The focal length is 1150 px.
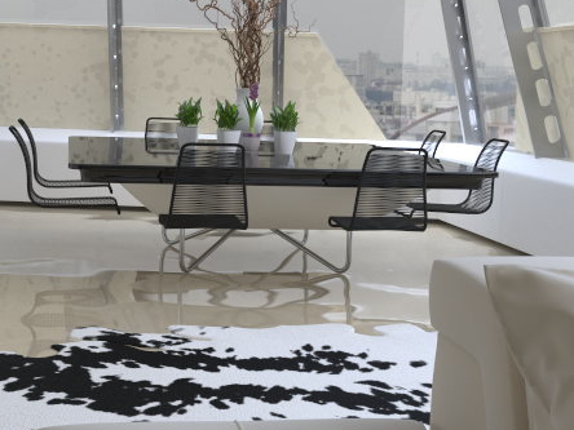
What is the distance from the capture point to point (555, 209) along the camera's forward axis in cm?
798

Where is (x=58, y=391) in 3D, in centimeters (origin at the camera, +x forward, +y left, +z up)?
(450, 88, -68)

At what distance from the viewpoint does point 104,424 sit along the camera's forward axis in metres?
2.50

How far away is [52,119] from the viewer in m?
11.1

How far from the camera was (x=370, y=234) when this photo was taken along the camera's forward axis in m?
9.65

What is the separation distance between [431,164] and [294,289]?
3.87 ft

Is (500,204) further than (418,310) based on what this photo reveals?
Yes

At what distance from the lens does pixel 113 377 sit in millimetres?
4742

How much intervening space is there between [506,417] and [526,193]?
6418 millimetres

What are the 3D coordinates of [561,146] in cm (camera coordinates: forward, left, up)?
(897, -215, 54)

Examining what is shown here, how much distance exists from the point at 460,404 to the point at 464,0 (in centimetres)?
826

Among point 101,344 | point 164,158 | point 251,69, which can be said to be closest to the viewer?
point 101,344

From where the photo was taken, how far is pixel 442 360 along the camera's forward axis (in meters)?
2.65

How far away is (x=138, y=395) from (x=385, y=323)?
75.4 inches

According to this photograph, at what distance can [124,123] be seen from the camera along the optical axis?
36.2 ft

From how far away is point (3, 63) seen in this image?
35.7 feet

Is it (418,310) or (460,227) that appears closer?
(418,310)

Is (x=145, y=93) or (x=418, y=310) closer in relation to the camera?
(x=418, y=310)

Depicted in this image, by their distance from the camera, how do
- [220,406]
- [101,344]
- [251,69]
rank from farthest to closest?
[251,69] → [101,344] → [220,406]

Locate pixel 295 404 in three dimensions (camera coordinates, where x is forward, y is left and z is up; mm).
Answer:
(4446, -32, -720)

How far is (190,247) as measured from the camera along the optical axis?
854 centimetres

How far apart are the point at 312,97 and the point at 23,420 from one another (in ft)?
23.1

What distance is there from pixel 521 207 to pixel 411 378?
3.93 metres
